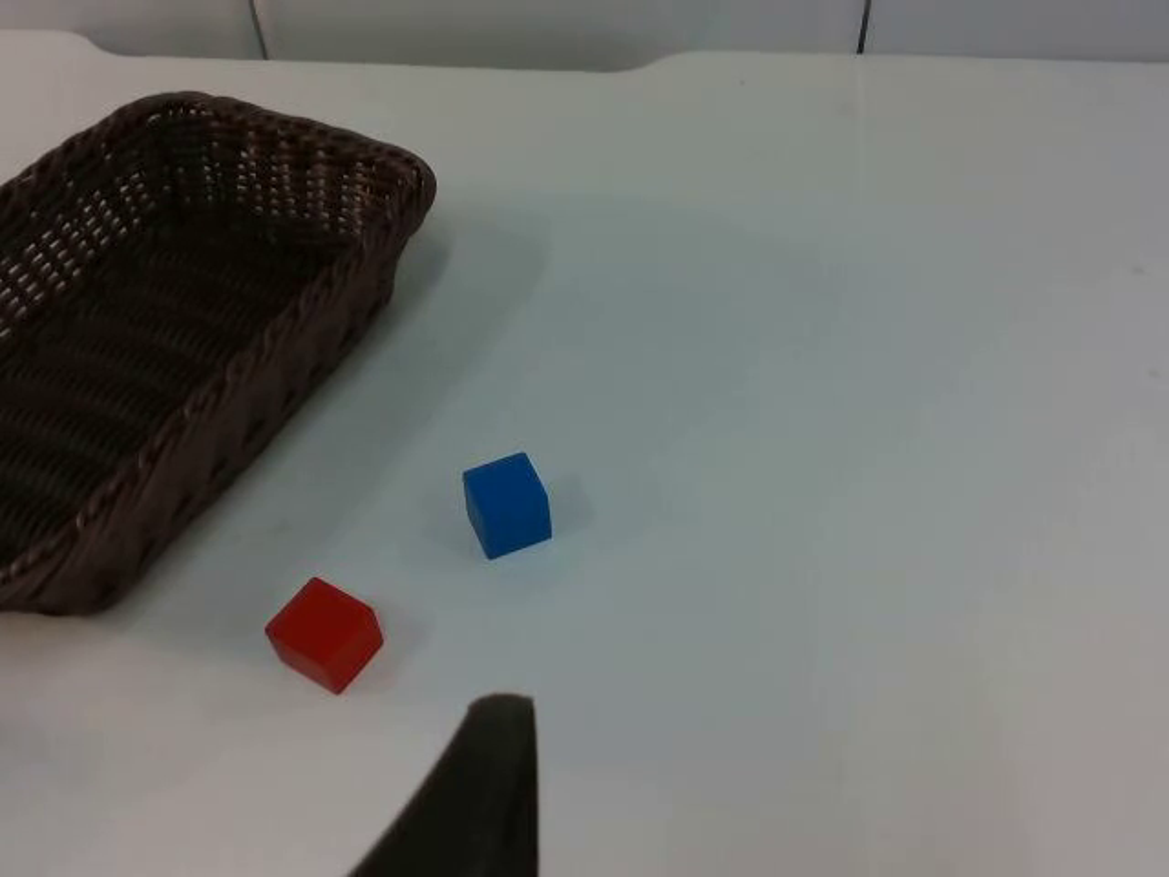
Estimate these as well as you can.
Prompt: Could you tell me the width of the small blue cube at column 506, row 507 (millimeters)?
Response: 34 millimeters

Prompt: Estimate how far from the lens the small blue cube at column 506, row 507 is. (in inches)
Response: 17.9 inches

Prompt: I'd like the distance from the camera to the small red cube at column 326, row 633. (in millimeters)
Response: 422 millimeters

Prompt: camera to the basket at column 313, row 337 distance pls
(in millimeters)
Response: 483 millimeters

